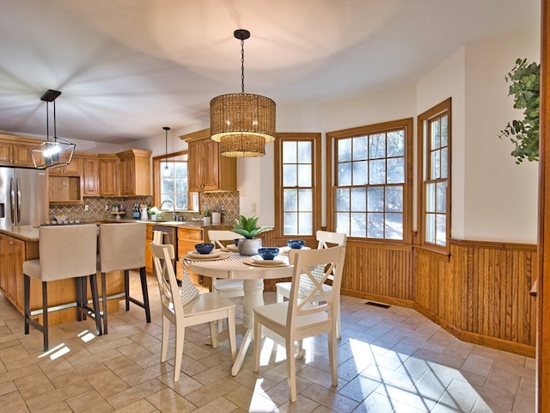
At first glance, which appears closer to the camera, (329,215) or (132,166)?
(329,215)

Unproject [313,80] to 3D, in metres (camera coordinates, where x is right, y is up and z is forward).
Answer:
(0.43, 1.40, 3.73)

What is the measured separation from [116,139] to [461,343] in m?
7.09

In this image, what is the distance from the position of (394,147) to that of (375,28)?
173 centimetres

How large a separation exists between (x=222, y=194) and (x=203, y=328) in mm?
2549

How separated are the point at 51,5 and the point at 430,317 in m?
4.24

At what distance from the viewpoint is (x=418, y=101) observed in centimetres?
381

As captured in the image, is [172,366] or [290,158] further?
[290,158]

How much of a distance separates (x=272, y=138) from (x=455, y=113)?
1748mm

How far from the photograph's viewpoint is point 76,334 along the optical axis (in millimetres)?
3193

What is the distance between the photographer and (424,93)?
146 inches

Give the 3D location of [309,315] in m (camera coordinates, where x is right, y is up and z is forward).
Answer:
(0.24, -0.75, 2.32)

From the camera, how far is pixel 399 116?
4.01 meters

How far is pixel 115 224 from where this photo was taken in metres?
3.32

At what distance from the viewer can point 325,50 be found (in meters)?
3.02

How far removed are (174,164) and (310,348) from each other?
4.73m

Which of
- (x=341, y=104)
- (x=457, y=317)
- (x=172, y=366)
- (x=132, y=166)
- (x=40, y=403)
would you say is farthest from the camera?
(x=132, y=166)

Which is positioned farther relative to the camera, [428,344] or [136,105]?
[136,105]

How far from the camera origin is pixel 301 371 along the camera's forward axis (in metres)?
2.44

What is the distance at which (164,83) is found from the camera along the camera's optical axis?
3766 mm

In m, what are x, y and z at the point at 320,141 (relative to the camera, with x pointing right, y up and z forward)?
(0.62, 0.90, 4.62)

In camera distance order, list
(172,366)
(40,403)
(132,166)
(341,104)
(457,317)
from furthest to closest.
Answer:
1. (132,166)
2. (341,104)
3. (457,317)
4. (172,366)
5. (40,403)

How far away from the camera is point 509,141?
279 cm
